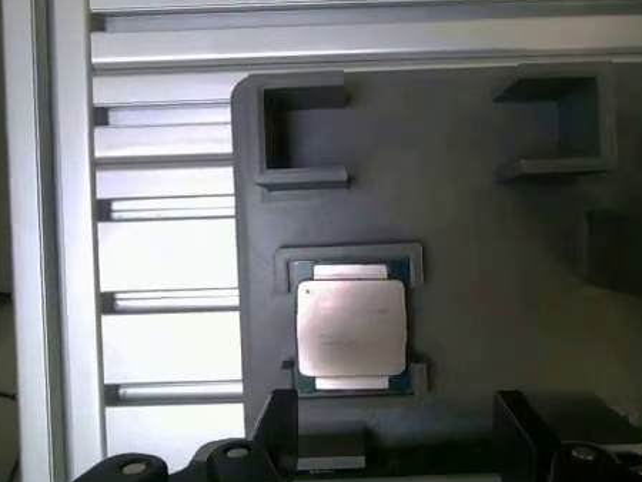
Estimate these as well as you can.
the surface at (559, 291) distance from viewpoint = 22.3 centimetres
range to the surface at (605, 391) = 22.4 centimetres
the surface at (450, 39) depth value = 22.9 centimetres
